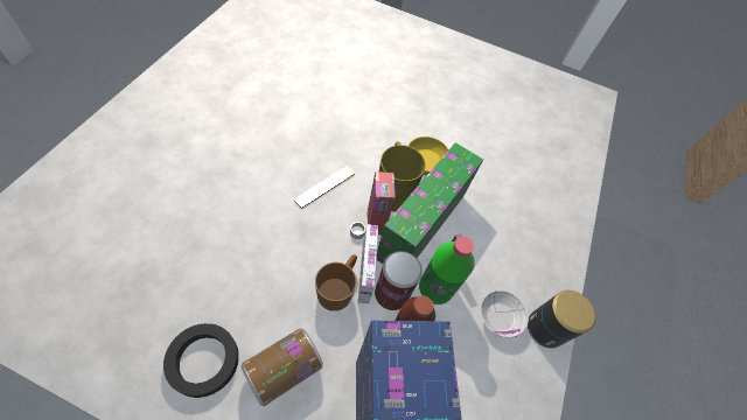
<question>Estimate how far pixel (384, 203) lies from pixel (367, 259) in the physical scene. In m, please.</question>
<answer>Roughly 0.106 meters.</answer>
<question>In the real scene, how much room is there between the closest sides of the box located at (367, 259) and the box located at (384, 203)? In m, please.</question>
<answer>Roughly 0.025 meters.</answer>
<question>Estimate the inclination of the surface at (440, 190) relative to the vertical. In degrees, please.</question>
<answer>Roughly 90 degrees.</answer>
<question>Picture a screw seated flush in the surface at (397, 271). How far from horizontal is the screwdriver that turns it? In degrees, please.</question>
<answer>Roughly 90 degrees.</answer>
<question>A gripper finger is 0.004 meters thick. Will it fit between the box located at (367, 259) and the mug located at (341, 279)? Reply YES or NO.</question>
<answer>YES.</answer>
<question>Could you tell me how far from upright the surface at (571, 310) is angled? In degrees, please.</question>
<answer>Roughly 90 degrees.</answer>
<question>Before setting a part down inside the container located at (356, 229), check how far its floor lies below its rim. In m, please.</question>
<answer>Roughly 0.015 meters.</answer>
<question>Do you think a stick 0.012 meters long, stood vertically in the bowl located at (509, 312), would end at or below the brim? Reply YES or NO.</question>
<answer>YES.</answer>
